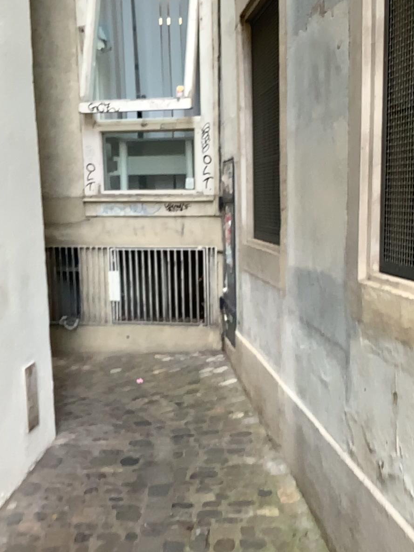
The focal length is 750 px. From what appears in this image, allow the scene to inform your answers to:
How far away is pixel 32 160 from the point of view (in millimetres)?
3689

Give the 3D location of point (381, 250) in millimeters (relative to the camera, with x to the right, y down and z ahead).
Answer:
(550, -78, 2354)

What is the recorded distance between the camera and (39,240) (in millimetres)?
3863

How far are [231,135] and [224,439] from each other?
190 cm

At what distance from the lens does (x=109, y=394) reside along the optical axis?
4.57 m

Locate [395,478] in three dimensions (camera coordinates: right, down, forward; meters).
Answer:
(0.54, 0.58, 2.10)

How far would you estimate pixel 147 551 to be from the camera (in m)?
2.73

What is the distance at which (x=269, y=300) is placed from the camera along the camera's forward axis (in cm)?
389

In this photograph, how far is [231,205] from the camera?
15.6ft

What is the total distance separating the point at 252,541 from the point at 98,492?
779 millimetres

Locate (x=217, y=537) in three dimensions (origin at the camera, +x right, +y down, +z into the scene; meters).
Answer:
(0.04, 1.00, 2.82)

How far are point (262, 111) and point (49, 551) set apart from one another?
2.61 metres

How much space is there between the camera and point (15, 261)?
337 centimetres

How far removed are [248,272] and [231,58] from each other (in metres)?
1.30

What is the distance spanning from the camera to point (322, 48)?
271cm

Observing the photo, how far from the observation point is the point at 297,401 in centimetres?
317
